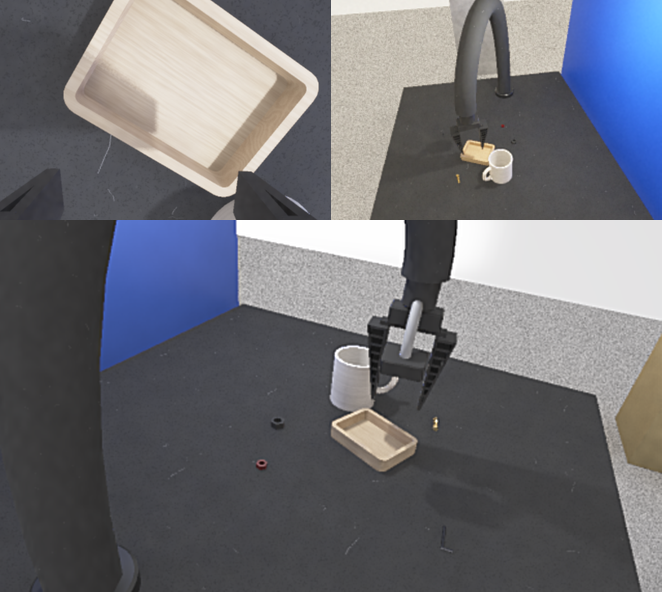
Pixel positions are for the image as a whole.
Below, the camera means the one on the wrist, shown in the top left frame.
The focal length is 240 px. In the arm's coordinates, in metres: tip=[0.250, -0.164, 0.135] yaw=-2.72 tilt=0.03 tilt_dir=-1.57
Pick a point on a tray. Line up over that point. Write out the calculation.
Tray: pixel (187, 83)
Going straight down, the gripper lands at: (148, 144)
Offset right in the image ≈ 0.022 m
Offset up in the image ≈ 0.030 m
Image right, in the arm's axes = (cos(yaw), sin(yaw)) = (cos(-2.72), sin(-2.72)) = (-0.912, -0.409)
Image up, in the arm's axes = (-sin(yaw), cos(yaw)) = (0.409, -0.912)
Move = offset right × image right + offset up × image up = 0.022 × (-0.912, -0.409) + 0.030 × (0.409, -0.912) = (-0.008, -0.036) m
Goal = tip + move = (0.250, -0.164) + (-0.008, -0.036) = (0.242, -0.200) m
Length of the move = √((-0.008)² + (-0.036)²) = 0.037 m
Lined up to begin with (within 0.02 m)? 0.037 ≥ 0.02, so no
